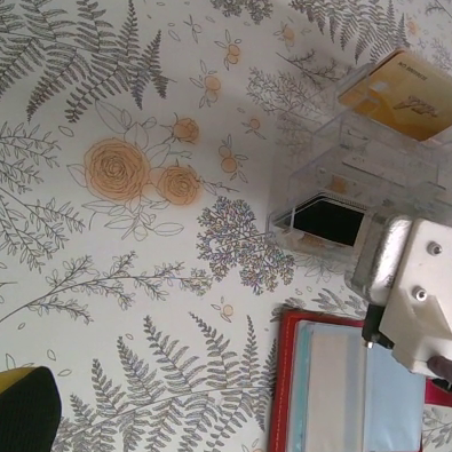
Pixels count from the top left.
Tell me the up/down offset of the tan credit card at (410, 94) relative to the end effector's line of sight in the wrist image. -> up 2.3cm
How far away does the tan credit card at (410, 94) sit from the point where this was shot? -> ~27.6cm
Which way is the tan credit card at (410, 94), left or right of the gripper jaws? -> right
